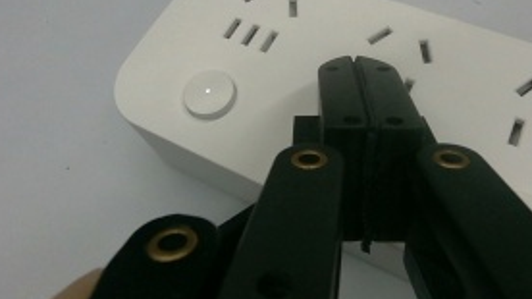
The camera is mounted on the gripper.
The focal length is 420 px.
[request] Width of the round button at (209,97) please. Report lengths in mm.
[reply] 15mm
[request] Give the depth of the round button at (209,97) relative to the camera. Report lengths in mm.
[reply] 118mm
